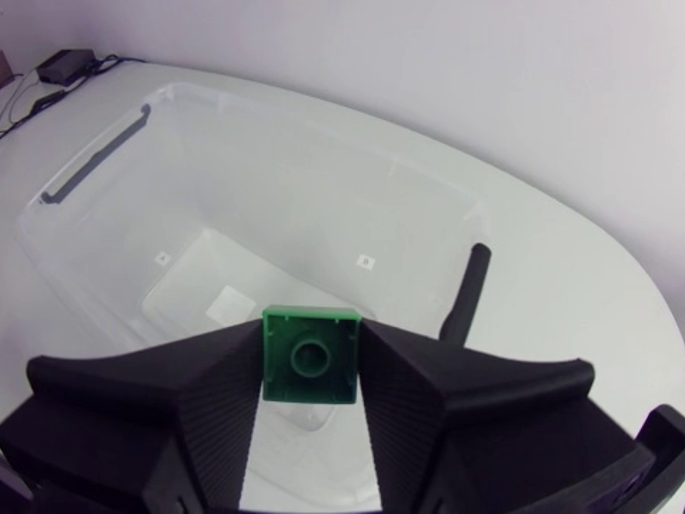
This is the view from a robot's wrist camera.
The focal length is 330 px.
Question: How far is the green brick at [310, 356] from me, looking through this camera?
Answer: Approx. 100 mm

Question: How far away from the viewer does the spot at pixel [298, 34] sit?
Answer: Approx. 436 mm

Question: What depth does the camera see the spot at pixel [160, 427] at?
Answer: Approx. 36 mm

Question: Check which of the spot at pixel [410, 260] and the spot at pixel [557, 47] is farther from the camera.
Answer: The spot at pixel [557, 47]

